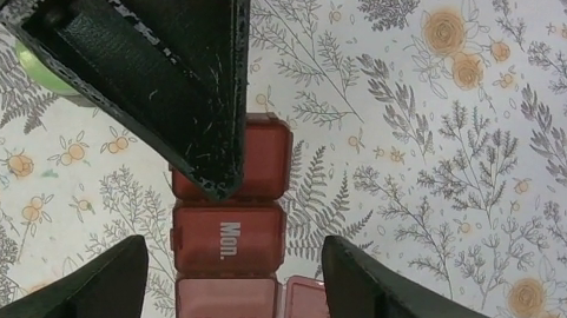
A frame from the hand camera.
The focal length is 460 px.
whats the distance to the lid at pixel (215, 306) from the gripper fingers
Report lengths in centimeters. 3.4 cm
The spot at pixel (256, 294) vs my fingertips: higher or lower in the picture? lower
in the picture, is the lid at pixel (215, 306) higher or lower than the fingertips lower
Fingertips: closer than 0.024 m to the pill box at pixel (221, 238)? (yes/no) yes
